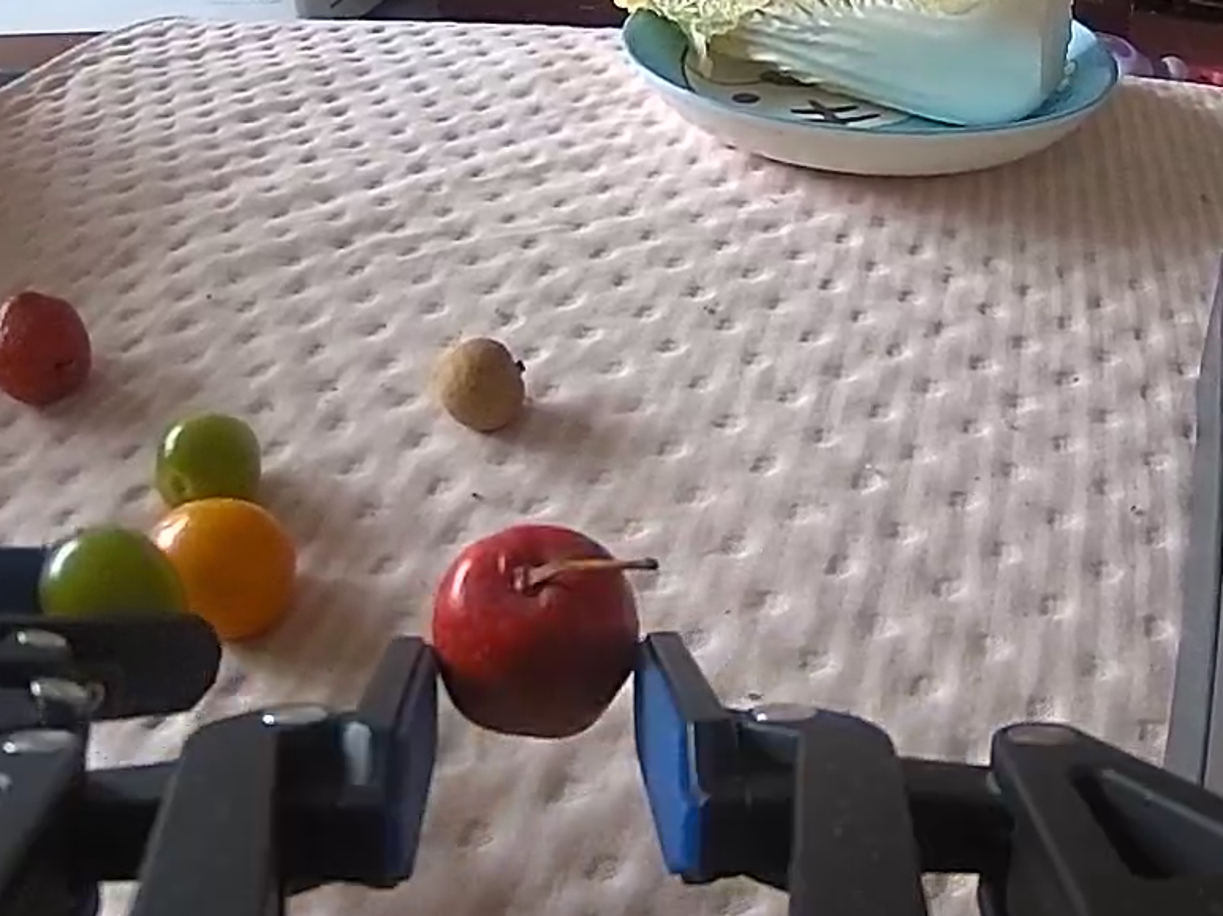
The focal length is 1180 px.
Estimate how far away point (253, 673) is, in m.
0.245
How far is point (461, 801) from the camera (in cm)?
21.5
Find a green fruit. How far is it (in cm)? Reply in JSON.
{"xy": [204, 458], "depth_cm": 27.8}
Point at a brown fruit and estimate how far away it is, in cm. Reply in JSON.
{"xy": [477, 380], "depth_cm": 30.1}
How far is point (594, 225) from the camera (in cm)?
39.7
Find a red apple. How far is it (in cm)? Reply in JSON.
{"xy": [529, 622], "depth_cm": 13.6}
